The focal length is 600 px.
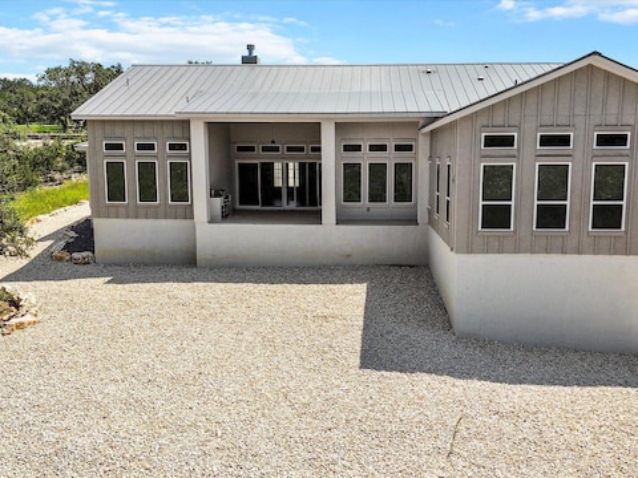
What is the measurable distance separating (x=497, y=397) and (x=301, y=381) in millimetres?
2656

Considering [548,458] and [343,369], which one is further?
[343,369]

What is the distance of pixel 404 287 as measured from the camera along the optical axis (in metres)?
12.9

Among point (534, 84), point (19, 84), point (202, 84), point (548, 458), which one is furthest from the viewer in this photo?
point (19, 84)

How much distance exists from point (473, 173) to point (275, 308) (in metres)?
4.56

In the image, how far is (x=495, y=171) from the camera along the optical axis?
9894mm

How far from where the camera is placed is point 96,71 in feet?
174

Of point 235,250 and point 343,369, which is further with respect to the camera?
point 235,250

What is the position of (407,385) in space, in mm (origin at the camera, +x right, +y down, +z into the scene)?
(1213, 2013, 8131)

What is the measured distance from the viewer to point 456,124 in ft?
33.4

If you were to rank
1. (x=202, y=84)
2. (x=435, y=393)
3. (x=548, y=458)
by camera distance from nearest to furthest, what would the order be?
(x=548, y=458)
(x=435, y=393)
(x=202, y=84)

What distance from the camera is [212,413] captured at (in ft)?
24.1

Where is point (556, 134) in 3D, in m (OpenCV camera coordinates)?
(3.91, -1.72, 9.68)

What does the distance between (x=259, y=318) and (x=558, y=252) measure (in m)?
5.41

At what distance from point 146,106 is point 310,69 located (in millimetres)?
5752

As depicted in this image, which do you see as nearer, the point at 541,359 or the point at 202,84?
the point at 541,359

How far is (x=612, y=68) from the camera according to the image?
9.21 m

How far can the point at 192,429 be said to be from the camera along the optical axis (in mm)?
6967

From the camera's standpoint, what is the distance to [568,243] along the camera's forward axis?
32.3 ft

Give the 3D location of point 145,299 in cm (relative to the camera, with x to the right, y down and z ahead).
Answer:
(-355, 124, 1236)

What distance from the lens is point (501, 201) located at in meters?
9.90

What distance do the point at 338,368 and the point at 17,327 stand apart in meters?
5.89

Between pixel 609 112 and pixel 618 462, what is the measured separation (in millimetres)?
5742
